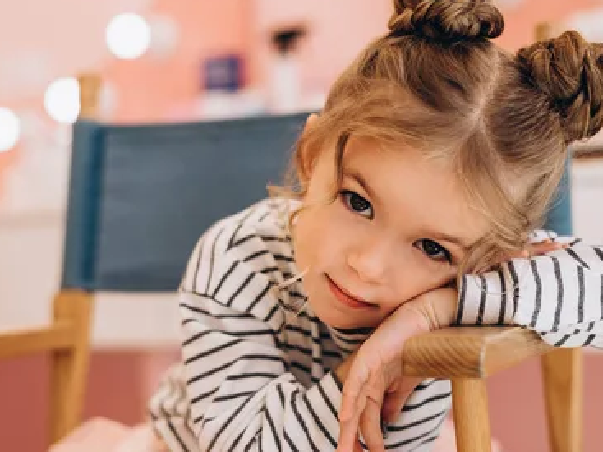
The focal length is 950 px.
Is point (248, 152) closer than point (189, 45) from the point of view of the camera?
Yes

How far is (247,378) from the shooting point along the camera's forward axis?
0.78 meters

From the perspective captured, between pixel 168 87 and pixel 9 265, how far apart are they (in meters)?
0.51

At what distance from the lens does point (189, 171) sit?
1.19 meters

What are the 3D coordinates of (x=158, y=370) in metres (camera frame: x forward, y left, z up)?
(2.02, 0.31, -0.31)

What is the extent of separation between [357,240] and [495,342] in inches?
5.9

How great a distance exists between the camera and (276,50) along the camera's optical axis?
5.39ft

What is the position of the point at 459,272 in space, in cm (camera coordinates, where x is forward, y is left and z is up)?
(69, -11, -3)

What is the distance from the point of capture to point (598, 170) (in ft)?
4.23

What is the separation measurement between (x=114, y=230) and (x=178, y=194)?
10 centimetres

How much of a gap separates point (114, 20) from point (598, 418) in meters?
1.25

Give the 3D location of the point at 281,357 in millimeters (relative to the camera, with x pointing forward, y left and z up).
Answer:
(812, 17, -113)

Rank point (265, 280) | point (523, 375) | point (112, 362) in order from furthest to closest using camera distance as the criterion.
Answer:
1. point (112, 362)
2. point (523, 375)
3. point (265, 280)

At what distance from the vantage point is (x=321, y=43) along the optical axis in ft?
5.77

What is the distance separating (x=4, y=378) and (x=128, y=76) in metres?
0.79

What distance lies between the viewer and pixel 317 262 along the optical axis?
2.32ft

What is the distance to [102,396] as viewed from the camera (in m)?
2.11

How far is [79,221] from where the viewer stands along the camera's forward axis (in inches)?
47.8

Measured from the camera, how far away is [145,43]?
1967 millimetres

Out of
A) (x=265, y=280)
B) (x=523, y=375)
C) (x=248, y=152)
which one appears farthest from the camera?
(x=523, y=375)

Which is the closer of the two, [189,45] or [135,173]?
[135,173]

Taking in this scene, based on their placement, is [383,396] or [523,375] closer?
[383,396]

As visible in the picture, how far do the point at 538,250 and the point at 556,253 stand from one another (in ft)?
0.16
